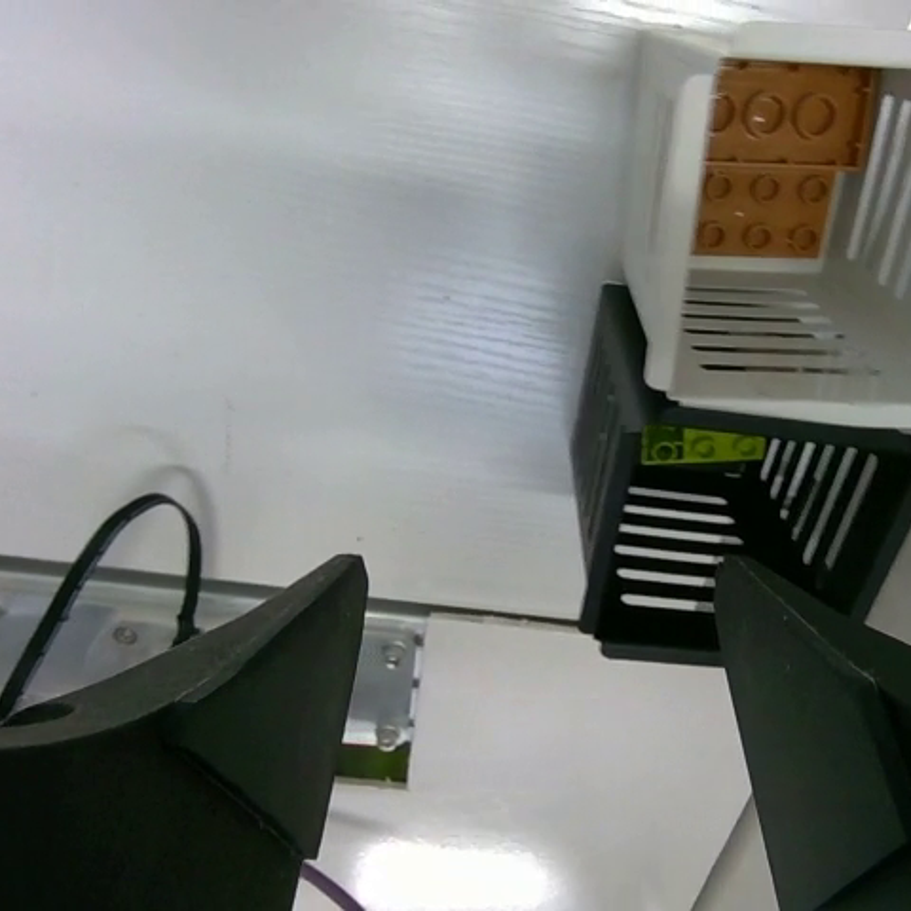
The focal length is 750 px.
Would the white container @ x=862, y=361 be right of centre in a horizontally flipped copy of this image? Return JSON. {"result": "no"}
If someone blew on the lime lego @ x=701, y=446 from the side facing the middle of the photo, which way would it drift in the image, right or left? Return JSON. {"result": "right"}
